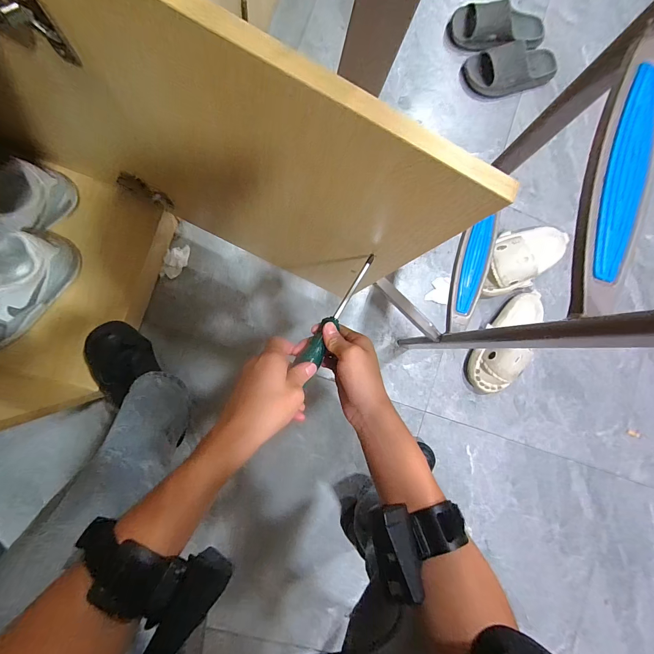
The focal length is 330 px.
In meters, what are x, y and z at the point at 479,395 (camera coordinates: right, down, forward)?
(0.386, 0.174, 0.830)

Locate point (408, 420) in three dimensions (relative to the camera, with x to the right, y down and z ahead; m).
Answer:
(0.201, 0.231, 0.811)

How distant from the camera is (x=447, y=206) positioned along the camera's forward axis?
0.263 m

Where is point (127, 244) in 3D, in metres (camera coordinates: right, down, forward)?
(-0.377, -0.156, 0.620)

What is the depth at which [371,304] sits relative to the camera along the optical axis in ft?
2.633

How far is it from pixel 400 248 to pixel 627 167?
21.6 centimetres

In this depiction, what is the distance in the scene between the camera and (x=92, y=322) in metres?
0.603

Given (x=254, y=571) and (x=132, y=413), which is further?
(x=254, y=571)

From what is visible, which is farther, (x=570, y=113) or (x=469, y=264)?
(x=469, y=264)

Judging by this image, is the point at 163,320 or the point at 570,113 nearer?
the point at 570,113

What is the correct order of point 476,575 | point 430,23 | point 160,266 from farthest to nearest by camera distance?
point 430,23
point 160,266
point 476,575

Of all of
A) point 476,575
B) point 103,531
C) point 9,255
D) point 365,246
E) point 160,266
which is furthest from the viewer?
point 160,266

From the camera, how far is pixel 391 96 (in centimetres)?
80.0

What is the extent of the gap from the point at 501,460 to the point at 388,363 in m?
0.386

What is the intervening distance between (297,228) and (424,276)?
47.9 cm

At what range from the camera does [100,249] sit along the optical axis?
0.615 meters

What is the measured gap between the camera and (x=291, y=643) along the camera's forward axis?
0.734 meters

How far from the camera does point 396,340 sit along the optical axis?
80.8 centimetres

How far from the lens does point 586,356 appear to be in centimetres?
87.8

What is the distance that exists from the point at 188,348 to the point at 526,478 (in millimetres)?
886

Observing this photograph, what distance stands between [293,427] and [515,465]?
0.573 metres

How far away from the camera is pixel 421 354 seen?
817 millimetres

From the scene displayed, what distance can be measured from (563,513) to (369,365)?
86.8 centimetres
